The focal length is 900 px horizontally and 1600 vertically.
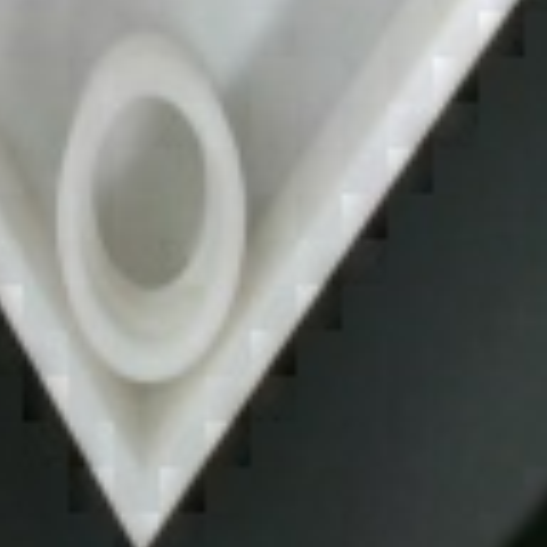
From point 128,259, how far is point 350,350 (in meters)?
0.048

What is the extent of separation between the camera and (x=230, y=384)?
0.158 metres

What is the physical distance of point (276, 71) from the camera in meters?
0.177

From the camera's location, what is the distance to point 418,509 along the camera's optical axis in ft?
0.653

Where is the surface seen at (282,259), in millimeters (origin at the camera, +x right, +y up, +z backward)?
(1, 1, -158)

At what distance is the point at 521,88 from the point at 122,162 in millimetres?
80

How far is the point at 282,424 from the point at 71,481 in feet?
0.149

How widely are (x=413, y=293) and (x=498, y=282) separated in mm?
18

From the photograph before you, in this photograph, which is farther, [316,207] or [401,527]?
[401,527]

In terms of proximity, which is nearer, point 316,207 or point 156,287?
point 316,207

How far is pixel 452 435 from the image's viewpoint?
0.198m

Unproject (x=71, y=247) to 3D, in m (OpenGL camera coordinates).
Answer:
(-0.034, 0.003, -0.150)

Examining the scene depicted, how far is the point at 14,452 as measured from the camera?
0.184 metres

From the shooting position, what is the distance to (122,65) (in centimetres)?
15.1

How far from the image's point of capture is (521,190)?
0.192m

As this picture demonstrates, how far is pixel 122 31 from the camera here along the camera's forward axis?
0.171m

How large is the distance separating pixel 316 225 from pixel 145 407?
0.036 meters

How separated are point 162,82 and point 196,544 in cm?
6.7

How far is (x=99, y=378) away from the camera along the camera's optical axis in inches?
6.10

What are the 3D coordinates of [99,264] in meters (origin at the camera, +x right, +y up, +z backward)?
(-0.032, 0.001, -0.162)
